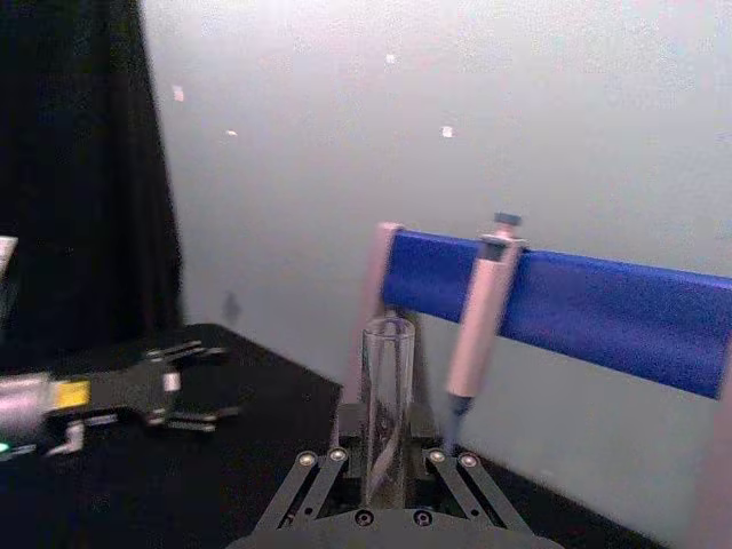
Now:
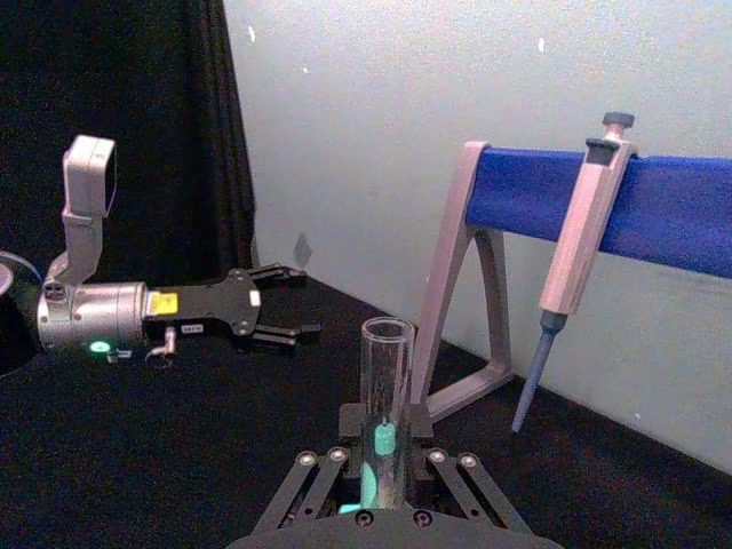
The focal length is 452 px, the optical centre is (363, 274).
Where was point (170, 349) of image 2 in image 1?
[75, 445]
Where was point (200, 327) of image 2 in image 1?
[110, 418]
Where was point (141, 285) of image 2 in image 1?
[45, 376]
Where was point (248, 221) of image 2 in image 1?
[175, 276]
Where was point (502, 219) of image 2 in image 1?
[414, 298]
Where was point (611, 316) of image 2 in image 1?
[521, 381]
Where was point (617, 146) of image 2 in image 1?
[508, 244]
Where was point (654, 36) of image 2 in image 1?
[541, 134]
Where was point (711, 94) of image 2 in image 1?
[589, 188]
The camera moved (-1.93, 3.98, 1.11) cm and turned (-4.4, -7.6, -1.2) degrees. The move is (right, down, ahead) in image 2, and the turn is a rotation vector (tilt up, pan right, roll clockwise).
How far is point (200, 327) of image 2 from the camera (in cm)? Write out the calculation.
In image 1: (110, 418)
Lens distortion: small
Without the rotation = (110, 418) rotated by (4.4, 7.6, 1.2) degrees = (185, 369)
Shift in y = 369 - 327 = 42 px
Pixels from centre = 369 - 274 = 95 px
Depth = (focal length × move down - pixels from centre × move ahead) / shift = (452 × 3.98 - 95 × 1.11) / 42 = (1798.96 - 105.45) / 42 = 1693.51 / 42 = 40.3 cm
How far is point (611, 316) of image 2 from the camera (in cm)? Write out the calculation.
In image 1: (521, 381)
Lens distortion: small
Without the rotation = (521, 381) rotated by (4.4, 7.6, 1.2) degrees = (587, 354)
Shift in y = 354 - 316 = 38 px
Pixels from centre = 354 - 274 = 80 px
Depth = (focal length × move down - pixels from centre × move ahead) / shift = (452 × 3.98 - 80 × 1.11) / 38 = (1798.96 - 88.8) / 38 = 1710.16 / 38 = 45.0 cm
